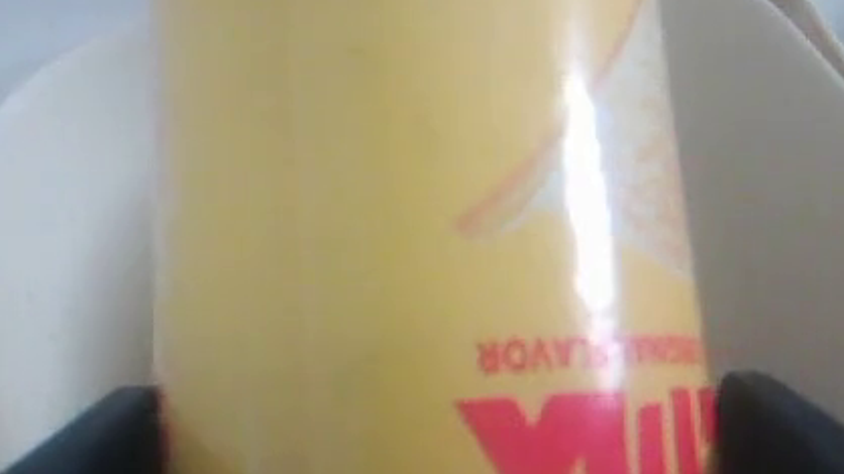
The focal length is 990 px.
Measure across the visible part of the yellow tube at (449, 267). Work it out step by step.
Actual span ~ 5.7 cm
Endpoints: (163, 275), (690, 261)
Apparent span = sqrt((690 - 163)**2 + (275 - 261)**2) = 527 px
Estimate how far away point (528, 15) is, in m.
0.102
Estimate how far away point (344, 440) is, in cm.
9.0
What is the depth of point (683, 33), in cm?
23.1
